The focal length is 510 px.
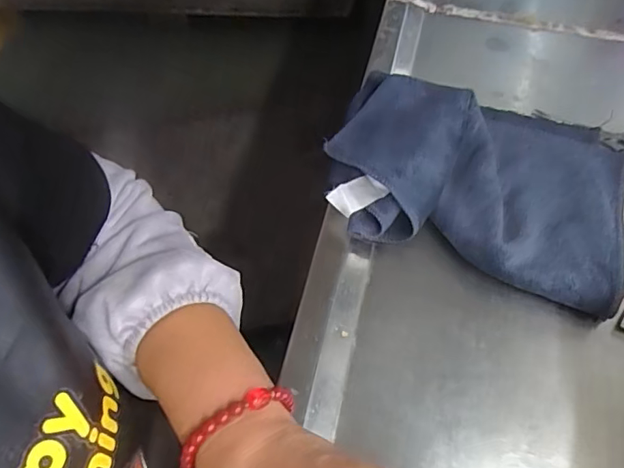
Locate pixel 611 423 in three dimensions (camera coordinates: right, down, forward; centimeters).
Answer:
(19.6, 12.4, 32.1)

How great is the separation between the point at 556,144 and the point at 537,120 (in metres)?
0.040

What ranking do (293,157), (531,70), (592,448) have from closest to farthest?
(592,448) < (531,70) < (293,157)

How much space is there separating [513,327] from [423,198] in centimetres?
11.3

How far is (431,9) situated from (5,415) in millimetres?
527

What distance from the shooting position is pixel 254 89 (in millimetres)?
1382

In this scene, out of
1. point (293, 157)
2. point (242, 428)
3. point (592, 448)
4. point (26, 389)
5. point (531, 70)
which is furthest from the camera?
point (293, 157)

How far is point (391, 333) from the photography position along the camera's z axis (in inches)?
13.93

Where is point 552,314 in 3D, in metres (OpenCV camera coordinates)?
(0.174, 0.058, 0.355)

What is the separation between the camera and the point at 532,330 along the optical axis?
34.9 centimetres

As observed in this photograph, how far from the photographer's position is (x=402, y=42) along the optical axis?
51.8cm

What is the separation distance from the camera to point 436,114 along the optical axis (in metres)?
0.409

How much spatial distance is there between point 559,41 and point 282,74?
0.946 m

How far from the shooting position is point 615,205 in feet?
1.307

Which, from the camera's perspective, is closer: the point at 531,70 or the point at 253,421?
the point at 253,421

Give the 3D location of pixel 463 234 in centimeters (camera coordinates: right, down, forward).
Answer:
(11.4, 0.0, 37.5)

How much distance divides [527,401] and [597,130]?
0.266 meters

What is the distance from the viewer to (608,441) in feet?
1.035

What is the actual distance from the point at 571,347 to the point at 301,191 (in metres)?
0.944

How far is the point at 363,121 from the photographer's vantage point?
443 millimetres

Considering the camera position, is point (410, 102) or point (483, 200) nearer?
point (483, 200)

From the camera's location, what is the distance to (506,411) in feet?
1.063

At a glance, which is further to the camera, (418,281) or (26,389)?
(418,281)
